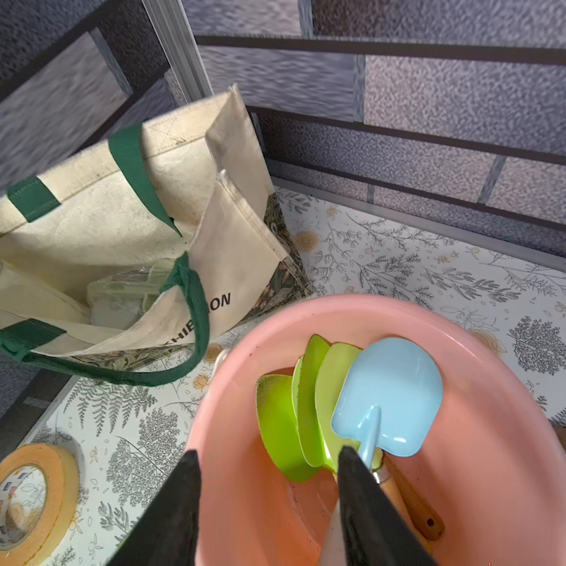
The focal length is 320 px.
Question: Can you tell me how I should move the hand, sideways, vertically and forward or back, to get to the salmon-pink bucket at pixel (492, 472)? [mm]
Answer: 143 to the right, 102 down, 69 forward

Question: How far sideways must you move the gripper to be aligned with the blue hand trowel at pixel (391, 395)? [mm]
Answer: 89 to the right

Question: What advance is still needed to bring the fingertips level with the blue hand trowel at pixel (391, 395)? [mm]
Answer: 109

